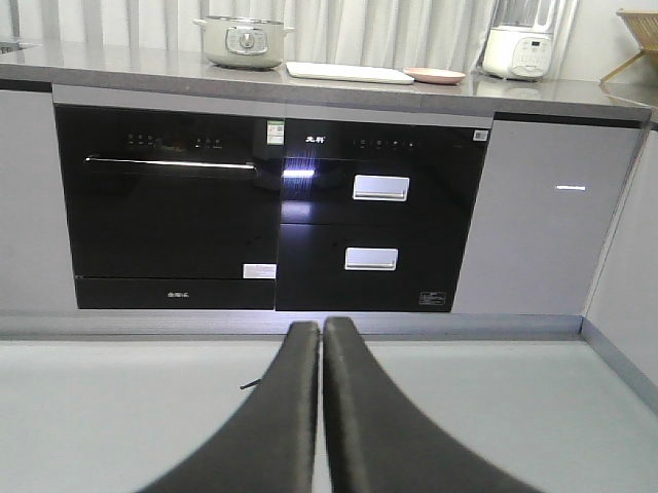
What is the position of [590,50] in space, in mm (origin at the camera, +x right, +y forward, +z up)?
(1078, 2020, 688)

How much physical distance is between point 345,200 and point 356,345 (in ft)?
4.63

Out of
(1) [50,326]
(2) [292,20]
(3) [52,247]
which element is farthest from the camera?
(2) [292,20]

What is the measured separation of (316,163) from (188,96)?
387 millimetres

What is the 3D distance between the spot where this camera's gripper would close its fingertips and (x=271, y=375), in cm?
3.1

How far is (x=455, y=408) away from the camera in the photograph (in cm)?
144.6

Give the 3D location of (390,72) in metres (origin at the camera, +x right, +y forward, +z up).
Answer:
(0.242, 1.687, 0.505)

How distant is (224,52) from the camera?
1.48m

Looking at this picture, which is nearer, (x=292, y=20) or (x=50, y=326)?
(x=50, y=326)

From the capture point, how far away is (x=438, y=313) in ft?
5.64

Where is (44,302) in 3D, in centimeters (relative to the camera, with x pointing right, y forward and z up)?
(-80.9, 152.8, -23.1)

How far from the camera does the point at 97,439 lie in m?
1.24

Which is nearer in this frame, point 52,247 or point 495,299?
point 52,247

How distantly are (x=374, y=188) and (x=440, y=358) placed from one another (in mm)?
611

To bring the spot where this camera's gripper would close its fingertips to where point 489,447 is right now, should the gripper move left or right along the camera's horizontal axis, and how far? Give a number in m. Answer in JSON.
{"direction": "right", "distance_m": 0.444}

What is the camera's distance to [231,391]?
4.714 feet

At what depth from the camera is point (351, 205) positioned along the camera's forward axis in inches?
59.64

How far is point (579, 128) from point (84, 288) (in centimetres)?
151.8

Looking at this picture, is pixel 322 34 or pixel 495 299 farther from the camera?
pixel 322 34

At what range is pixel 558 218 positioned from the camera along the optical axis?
160.1 cm

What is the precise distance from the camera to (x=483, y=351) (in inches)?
67.45

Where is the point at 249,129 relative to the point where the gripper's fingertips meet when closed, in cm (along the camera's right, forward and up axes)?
(-18.4, 126.6, 28.9)

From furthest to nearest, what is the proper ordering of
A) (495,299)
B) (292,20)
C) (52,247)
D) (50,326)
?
(292,20) > (495,299) > (50,326) > (52,247)

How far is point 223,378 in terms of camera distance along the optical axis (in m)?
1.49

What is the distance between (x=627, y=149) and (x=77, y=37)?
1.86 meters

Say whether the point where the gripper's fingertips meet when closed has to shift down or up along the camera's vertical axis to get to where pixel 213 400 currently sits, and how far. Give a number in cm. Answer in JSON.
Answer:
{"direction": "down", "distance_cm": 44.9}

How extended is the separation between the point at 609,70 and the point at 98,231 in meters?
2.00
